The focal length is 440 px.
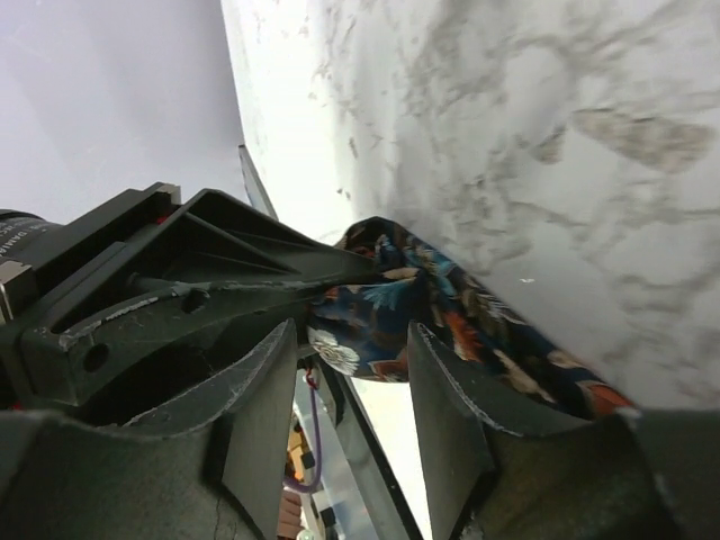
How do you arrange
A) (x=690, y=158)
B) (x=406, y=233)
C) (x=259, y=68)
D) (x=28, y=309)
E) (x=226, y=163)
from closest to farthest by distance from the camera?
(x=690, y=158) < (x=28, y=309) < (x=406, y=233) < (x=259, y=68) < (x=226, y=163)

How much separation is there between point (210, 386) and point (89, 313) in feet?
0.180

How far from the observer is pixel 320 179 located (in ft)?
0.935

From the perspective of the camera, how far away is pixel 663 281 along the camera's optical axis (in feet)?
0.271

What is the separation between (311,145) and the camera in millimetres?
283

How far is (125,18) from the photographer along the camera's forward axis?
1.551 ft

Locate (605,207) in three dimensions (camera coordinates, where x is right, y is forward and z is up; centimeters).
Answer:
(5.1, 9.0, 1.3)

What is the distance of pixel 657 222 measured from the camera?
80 mm

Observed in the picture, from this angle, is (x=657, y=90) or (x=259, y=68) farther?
(x=259, y=68)

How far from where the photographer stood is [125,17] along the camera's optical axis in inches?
18.57

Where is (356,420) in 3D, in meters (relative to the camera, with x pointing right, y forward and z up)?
(-0.002, 0.386, -0.131)

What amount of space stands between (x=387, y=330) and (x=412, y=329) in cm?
1.8

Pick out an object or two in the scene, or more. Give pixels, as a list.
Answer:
- tie [416,304]

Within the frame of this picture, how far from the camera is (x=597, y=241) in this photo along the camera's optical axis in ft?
0.308

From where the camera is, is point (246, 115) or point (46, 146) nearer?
point (246, 115)

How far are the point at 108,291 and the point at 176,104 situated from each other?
51.2cm

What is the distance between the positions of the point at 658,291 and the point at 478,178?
58 mm

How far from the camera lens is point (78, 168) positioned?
0.566 meters
